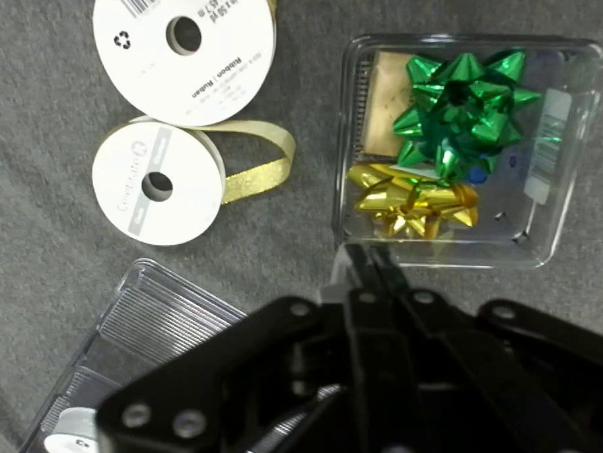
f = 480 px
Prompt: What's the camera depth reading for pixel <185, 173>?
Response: 11.9 inches

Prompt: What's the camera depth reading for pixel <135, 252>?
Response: 13.7 inches

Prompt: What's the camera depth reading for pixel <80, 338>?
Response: 15.0 inches

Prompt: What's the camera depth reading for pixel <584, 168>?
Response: 12.6 inches

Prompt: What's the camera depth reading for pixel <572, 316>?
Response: 14.5 inches

